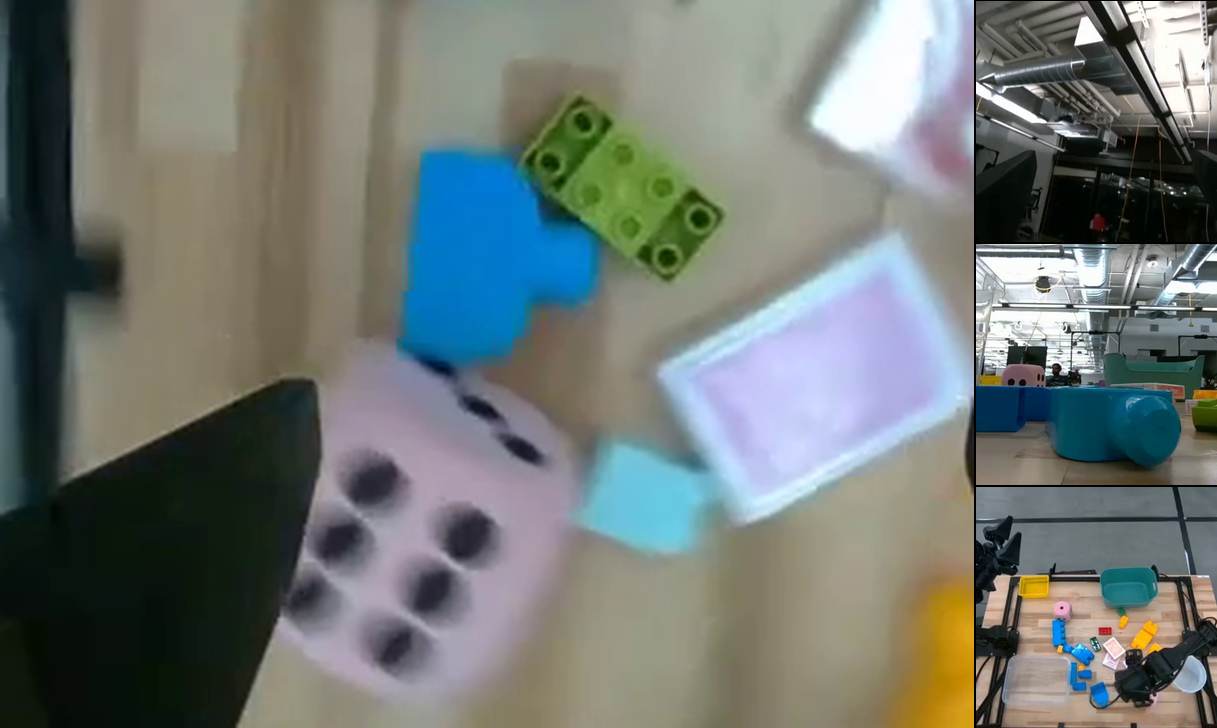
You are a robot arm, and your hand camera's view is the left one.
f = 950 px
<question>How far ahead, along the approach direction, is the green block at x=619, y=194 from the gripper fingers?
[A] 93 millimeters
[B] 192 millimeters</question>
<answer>[B]</answer>
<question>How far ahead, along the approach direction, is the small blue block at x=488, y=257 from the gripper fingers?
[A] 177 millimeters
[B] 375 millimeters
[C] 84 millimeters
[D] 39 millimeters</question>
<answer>[A]</answer>
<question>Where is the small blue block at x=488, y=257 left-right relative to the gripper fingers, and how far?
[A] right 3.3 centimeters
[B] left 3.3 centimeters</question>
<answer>[B]</answer>
